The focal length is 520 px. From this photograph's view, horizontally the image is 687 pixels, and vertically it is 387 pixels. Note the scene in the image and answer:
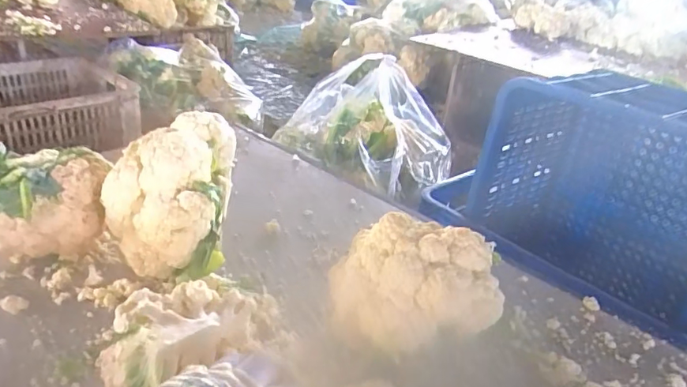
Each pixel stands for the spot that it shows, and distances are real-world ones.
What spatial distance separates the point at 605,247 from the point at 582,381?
558 mm

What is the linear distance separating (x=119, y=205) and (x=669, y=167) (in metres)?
0.87

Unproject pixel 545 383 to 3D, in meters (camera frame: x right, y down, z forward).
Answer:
(0.203, 0.192, 0.522)

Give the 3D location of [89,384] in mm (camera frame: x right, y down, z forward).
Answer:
(-231, 173, 470)

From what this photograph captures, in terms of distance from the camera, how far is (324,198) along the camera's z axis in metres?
0.82

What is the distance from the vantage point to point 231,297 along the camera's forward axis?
482 millimetres

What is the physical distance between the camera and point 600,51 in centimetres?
204.6

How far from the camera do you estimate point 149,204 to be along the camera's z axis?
1.733 ft

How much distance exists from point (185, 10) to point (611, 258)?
163.5 centimetres

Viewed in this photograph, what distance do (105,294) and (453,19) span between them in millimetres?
2178

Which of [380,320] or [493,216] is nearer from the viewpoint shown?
[380,320]

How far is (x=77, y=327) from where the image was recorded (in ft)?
1.73

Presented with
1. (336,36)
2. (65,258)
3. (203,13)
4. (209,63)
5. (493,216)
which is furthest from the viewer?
(336,36)

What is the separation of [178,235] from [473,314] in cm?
29.9

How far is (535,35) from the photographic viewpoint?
2.23 metres

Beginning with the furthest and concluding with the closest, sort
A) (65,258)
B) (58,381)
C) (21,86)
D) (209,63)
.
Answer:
(209,63), (21,86), (65,258), (58,381)

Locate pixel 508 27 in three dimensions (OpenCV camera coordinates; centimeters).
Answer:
(76.5, -76.8, 239.2)

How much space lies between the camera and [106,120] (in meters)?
1.28

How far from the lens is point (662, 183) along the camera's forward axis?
0.91 metres

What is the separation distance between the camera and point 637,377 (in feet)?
1.79

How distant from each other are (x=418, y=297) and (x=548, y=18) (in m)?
2.14

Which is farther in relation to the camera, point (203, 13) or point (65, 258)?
point (203, 13)
